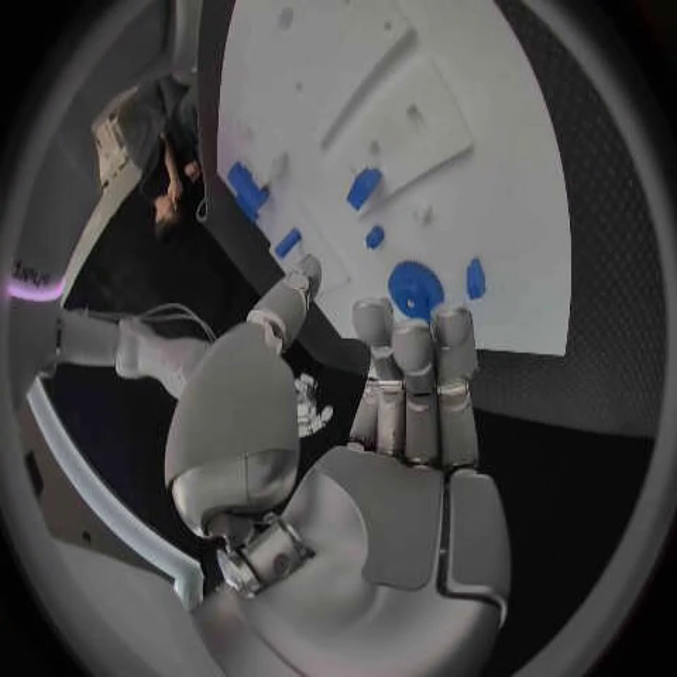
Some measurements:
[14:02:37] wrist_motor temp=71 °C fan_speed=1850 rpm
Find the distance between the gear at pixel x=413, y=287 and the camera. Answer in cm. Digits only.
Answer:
17.9
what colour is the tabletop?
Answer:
the tabletop is white.
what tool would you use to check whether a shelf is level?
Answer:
a spirit level
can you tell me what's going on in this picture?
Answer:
a grey robot hand is reaching over a white table with several blue parts on it, and a person is visible off to the left.
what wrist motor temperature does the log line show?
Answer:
71 °c
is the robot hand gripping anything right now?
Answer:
no, it doesn't look like it's gripping anything, though its fingertips are close to a round part on the table.
